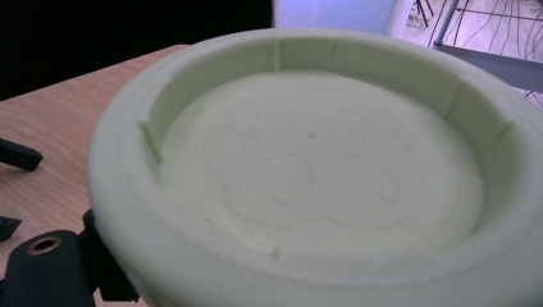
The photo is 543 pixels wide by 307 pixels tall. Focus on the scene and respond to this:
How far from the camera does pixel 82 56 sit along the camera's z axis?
96.0 cm

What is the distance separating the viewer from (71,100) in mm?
430

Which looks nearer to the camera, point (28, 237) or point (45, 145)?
point (28, 237)

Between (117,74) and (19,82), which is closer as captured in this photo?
(117,74)

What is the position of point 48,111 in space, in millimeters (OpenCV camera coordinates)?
(-324, -62, 401)

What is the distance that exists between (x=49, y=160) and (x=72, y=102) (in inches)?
5.54

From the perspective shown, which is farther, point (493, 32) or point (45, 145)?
point (493, 32)

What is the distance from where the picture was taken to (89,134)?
362 millimetres

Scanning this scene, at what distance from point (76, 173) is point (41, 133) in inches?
4.36

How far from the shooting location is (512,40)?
63.71 inches

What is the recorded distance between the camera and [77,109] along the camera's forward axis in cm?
41.1

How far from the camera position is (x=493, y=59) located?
1440mm

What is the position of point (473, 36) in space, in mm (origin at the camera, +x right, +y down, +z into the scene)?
(1224, -712, 1663)

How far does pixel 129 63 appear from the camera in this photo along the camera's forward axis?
1.809ft

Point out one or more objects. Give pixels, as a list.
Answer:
- lid [320, 186]

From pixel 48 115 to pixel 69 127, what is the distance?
2.09 inches

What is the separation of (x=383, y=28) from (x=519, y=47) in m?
0.793

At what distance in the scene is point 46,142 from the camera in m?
0.346
